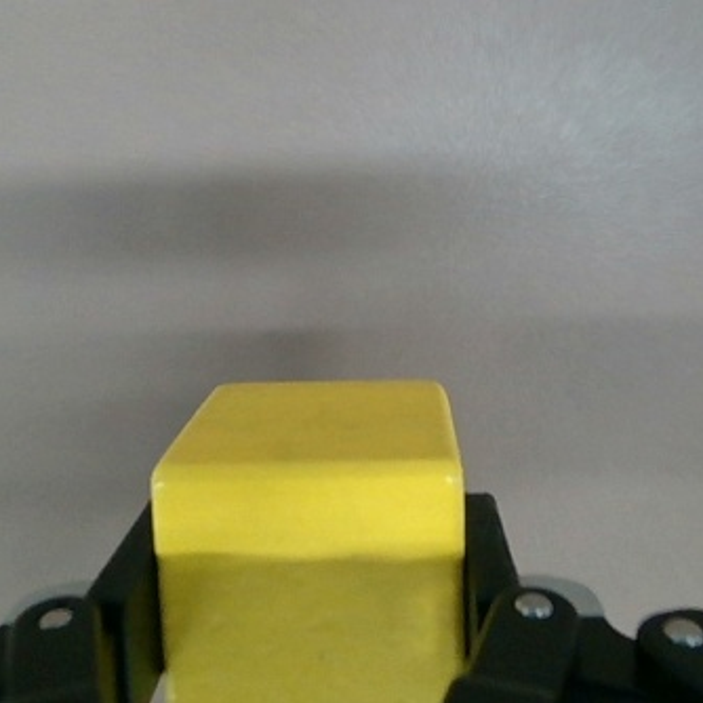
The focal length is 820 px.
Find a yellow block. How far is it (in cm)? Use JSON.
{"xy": [310, 544], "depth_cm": 13.2}
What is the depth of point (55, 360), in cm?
26.4
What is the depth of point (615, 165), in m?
0.251
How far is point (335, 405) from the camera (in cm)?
16.9
